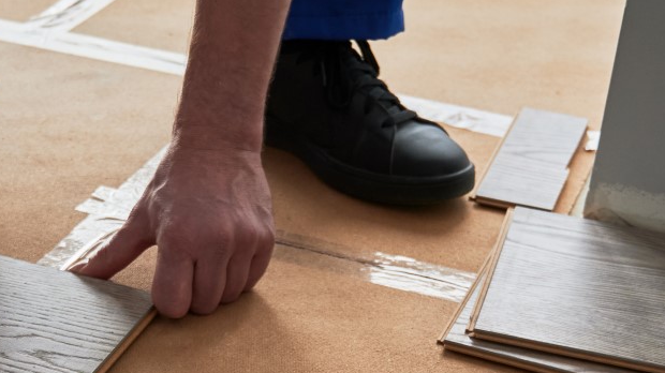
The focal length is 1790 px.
### Compare the depth of the surface at [377, 157] and the surface at [75, 75]. Which is farther?
Farther: the surface at [75, 75]

### What's the distance from my viewpoint to the black sneaker at [358, 129]?
Close to 1.44m.

### Along the viewing direction, how far away is the surface at [331, 337]?
1.26m or so.

### Depth to the surface at [661, 197], please.
The surface at [661, 197] sits about 1.37m away.

### how far between the surface at [377, 157] and the black sneaker at [358, 129]
Close to 0.03m.

